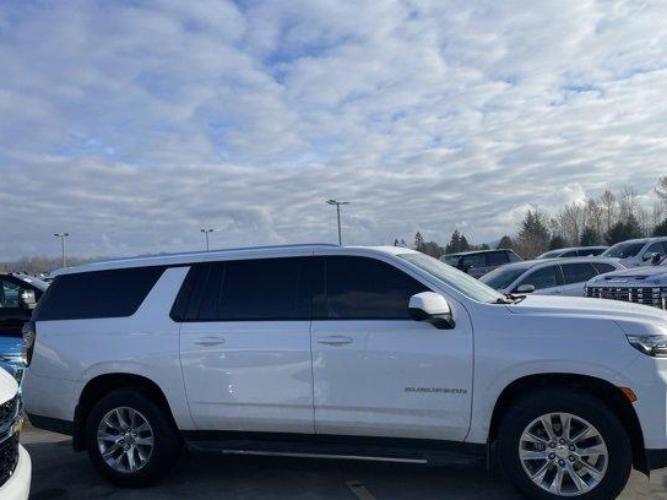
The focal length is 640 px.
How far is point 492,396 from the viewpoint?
4.59 meters

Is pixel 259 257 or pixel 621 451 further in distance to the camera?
pixel 259 257

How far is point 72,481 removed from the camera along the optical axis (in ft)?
18.8

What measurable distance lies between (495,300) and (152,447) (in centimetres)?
309

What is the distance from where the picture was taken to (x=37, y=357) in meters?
5.80

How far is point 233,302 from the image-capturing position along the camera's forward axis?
5369 mm

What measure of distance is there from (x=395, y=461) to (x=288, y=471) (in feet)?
4.55

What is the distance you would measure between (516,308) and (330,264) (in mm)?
1501

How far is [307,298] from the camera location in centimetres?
517

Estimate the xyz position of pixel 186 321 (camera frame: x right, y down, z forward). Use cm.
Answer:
(-123, 60, 540)

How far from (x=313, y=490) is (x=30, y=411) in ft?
8.94

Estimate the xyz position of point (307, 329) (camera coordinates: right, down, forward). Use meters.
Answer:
(-0.21, 0.62, 5.02)

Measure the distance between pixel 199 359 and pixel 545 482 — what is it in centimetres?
280

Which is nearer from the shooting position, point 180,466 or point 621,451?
point 621,451

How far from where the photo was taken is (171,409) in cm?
537

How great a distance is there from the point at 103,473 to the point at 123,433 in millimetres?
388

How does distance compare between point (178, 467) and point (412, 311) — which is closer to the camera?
point (412, 311)

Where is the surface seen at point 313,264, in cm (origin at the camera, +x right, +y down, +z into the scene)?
(-17, 12, 527)

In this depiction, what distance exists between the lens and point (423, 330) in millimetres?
4748

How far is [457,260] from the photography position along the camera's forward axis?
81.5 feet

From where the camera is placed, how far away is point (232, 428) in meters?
5.22
